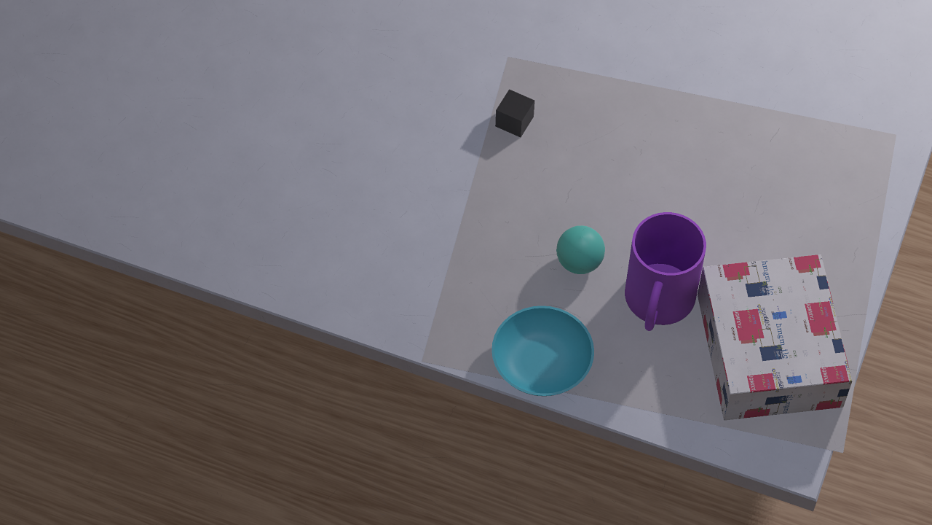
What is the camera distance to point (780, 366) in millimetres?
2479

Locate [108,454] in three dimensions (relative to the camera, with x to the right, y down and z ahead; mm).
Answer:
(-531, 285, 3308)

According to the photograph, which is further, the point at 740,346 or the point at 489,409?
the point at 489,409

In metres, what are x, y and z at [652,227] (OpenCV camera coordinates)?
(0.213, -0.040, 2.541)

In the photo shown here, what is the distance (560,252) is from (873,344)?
39.19 inches

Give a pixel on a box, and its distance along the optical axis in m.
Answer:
(773, 337), 2.498 m

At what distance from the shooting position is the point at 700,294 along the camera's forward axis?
257.6 cm

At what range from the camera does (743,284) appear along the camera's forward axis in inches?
99.72

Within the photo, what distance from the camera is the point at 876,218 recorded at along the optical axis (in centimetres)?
265.8

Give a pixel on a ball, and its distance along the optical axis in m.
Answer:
(580, 249), 2.568 m

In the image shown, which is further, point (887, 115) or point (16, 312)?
point (16, 312)

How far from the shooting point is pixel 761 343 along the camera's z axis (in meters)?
2.494

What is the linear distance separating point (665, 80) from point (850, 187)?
26.6 centimetres

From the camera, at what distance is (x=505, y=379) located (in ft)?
8.231

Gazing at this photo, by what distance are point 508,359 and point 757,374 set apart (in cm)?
28.5

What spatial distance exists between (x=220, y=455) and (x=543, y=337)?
2.942 feet

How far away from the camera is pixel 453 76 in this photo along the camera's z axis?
2.757 metres

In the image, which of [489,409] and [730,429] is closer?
[730,429]

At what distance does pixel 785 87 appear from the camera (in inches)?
108.46
